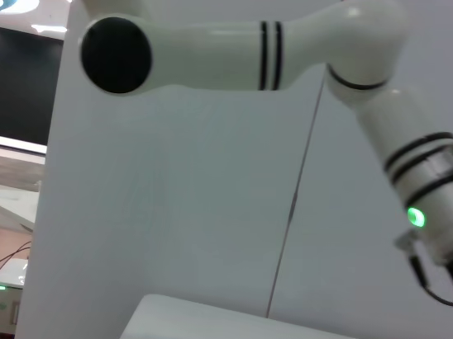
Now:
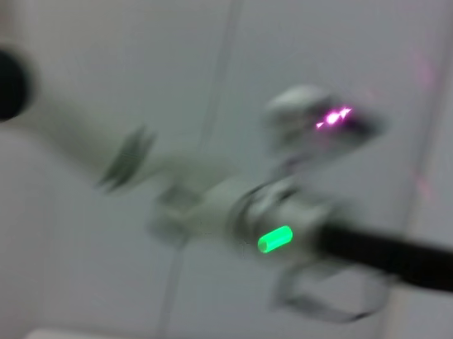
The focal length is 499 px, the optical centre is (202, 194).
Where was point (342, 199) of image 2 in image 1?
out of view
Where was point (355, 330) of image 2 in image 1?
out of view
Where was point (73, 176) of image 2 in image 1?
[183, 148]
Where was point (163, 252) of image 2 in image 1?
[269, 229]
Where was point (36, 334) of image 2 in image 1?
[146, 300]
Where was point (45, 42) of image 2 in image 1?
[162, 14]
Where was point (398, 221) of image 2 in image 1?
out of view
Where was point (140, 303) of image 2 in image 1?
[244, 277]
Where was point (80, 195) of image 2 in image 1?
[190, 168]
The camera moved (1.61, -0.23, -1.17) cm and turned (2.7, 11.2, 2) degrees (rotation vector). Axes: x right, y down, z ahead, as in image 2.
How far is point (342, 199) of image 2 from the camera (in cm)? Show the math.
In image 1: out of view, so can't triangulate
Depth by eye ~ 83.9 cm
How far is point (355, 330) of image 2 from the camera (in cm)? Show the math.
In image 1: out of view, so can't triangulate
Depth by eye ~ 86.3 cm
